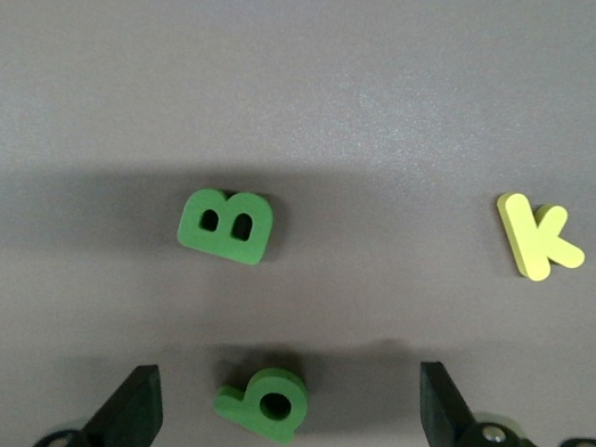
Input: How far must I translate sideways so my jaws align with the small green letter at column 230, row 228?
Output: Left 0.8 in
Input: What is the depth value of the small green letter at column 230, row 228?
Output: 6.1 in
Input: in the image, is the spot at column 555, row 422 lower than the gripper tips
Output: Yes
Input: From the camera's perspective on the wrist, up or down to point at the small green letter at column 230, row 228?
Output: Up
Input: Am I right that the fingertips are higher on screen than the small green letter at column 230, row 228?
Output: No
